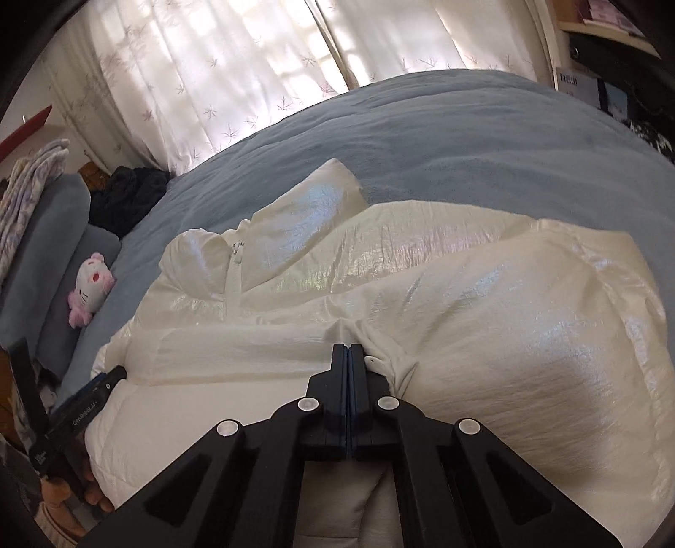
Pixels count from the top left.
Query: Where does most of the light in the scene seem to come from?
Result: Daylight comes through the pale curtains at the back.
Query: What is the depth separation between the surface at 417,435 and the surface at 481,347, the farther of the two? Give it in meters. Answer in JSON.
Result: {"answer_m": 0.042}
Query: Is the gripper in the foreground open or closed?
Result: It is closed, with its jaws pressed together.
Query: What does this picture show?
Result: A black gripper is pinching a shiny cream puffer jacket laid on a bed with a blue-grey cover, with a pink plush toy to the left and pale curtains behind.
Query: Need the closer of the jacket @ 422,295 and the surface at 233,320 to the camera. Answer in JSON.
Result: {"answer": "jacket @ 422,295"}
Query: camera to the surface at 167,420 distance pls
Give it in meters. Answer in JSON.
Result: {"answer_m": 0.142}
